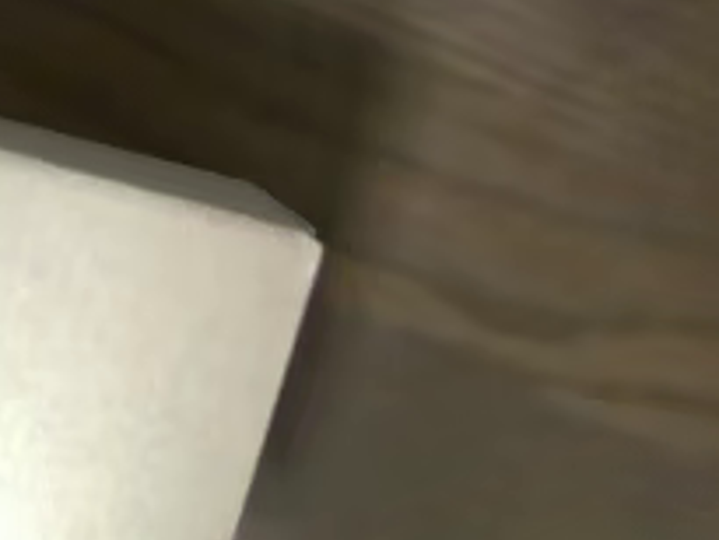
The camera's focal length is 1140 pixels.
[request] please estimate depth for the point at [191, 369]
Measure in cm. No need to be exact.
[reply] 24
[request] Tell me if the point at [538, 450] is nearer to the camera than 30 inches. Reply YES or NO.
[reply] YES
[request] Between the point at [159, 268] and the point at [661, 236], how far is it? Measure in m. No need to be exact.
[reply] 0.19
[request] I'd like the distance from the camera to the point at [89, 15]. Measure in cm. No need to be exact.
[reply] 32
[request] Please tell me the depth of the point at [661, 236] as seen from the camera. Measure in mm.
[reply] 371
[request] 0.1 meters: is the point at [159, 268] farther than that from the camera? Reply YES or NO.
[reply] YES
